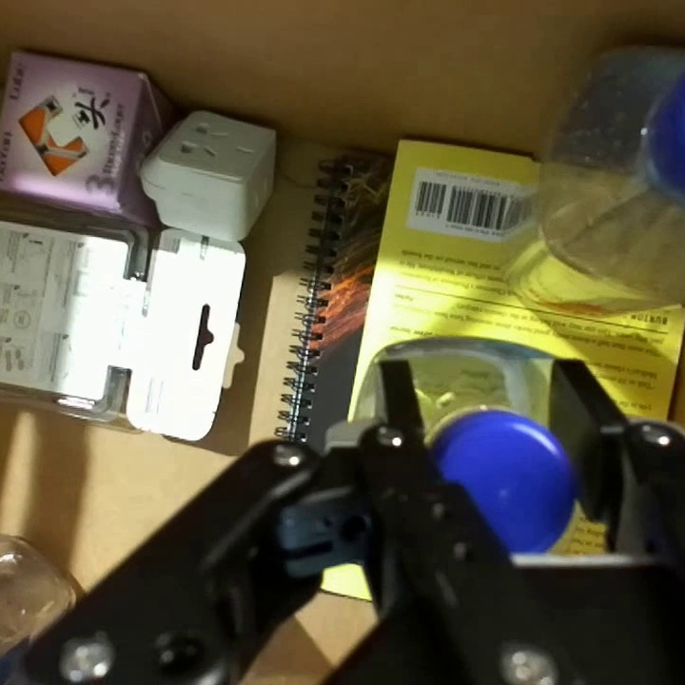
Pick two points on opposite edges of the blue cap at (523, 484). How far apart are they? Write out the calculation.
Real span ≈ 3.0 cm
Edges: (463, 416), (564, 531)
Span in pixels = √((564 − 463)² + (531 − 416)²) = 153 px
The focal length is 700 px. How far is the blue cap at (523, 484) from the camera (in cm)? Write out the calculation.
Distance from the camera = focal length × real span ÷ span in pixels = 700 × 3.0 ÷ 153 = 13.7 cm
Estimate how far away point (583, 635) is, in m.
0.09
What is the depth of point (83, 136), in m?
0.30
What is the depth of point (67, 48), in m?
0.30
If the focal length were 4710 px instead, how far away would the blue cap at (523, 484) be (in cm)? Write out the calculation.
Distance from the camera = focal length × real span ÷ span in pixels = 4710 × 3.0 ÷ 153 = 92.4 cm
